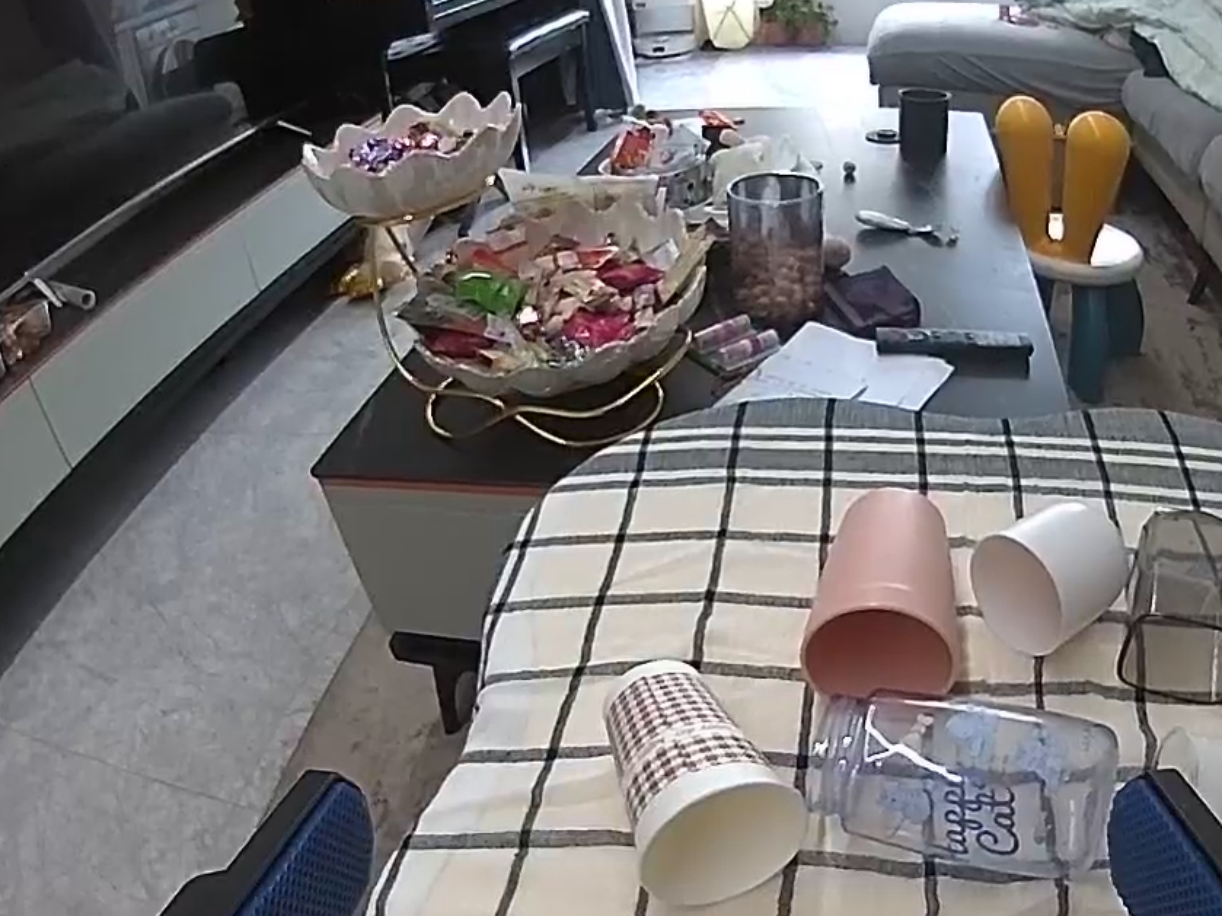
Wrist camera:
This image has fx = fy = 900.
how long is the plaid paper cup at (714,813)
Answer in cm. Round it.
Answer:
Around 11 centimeters
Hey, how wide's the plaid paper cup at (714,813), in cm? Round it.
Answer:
Around 6 centimeters
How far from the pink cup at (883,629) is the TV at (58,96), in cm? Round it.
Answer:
Around 203 centimeters
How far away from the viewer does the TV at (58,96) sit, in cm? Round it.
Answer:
Around 133 centimeters
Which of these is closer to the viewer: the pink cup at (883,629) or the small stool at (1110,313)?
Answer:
The pink cup
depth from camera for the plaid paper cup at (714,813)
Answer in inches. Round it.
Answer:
Around 13 inches
